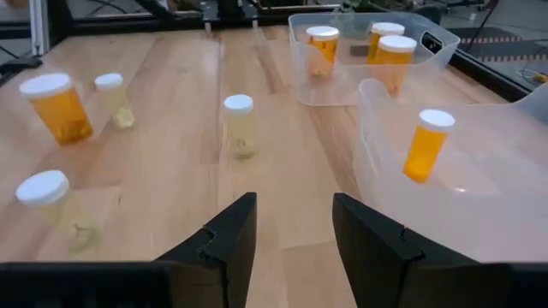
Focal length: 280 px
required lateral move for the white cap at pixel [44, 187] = left
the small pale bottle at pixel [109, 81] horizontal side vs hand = left
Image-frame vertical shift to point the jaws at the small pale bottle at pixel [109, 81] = up
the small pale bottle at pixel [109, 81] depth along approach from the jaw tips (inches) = 8.2
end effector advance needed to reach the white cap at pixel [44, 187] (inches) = 2.3
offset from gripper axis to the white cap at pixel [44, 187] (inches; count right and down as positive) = (-6.1, 1.0)
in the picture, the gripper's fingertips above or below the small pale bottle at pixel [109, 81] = below
